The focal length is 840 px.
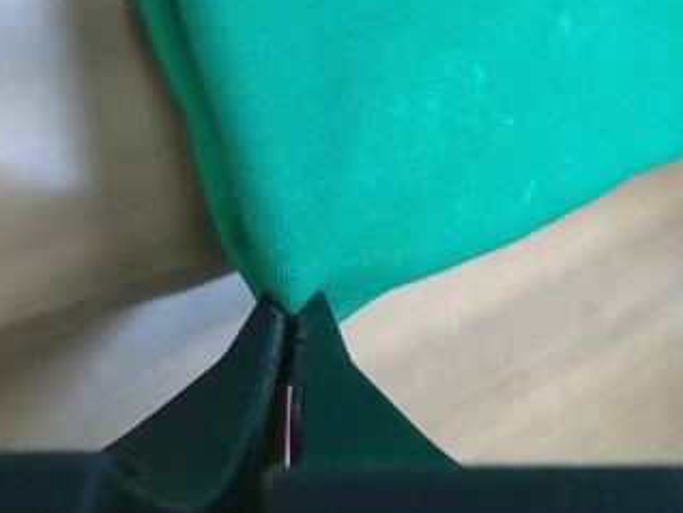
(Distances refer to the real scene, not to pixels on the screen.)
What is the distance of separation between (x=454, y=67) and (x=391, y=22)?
0.020 meters

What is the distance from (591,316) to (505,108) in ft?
0.318

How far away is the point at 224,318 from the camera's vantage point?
0.176 meters

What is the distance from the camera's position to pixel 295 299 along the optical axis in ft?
0.485

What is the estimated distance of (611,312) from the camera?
269 mm

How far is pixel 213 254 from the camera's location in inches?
6.73

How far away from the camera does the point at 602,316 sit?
267mm

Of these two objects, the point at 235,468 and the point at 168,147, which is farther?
the point at 168,147

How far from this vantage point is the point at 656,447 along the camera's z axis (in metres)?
0.308

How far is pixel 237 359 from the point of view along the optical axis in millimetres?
111

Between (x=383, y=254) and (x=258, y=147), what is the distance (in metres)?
0.036

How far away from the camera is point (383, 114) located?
166 mm

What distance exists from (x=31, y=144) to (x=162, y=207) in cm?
2.8

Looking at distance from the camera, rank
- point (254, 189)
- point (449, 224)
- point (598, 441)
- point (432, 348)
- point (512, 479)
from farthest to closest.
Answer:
point (598, 441) → point (432, 348) → point (449, 224) → point (254, 189) → point (512, 479)

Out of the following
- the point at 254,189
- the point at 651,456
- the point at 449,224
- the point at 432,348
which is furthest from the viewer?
the point at 651,456

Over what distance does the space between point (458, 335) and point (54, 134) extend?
0.398ft

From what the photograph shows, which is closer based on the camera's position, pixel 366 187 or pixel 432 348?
pixel 366 187

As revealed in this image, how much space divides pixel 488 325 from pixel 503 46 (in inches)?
3.11

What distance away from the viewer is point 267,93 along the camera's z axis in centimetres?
14.8

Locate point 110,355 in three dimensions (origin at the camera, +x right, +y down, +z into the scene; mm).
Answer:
(-44, 19, 161)

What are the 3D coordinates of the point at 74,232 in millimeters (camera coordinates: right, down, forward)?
(-48, -4, 151)

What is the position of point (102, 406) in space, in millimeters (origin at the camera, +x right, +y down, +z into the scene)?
(-46, 29, 162)

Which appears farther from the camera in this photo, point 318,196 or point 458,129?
point 458,129
